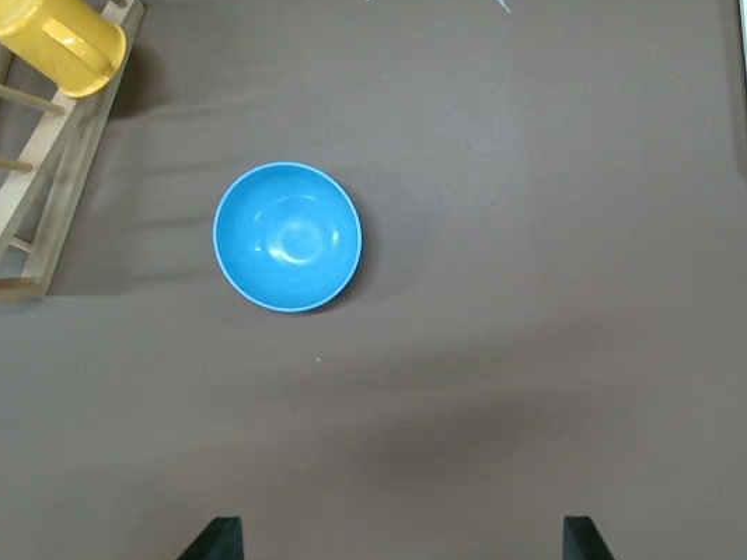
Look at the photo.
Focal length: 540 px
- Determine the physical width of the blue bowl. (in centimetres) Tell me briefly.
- 13.2 cm or so.
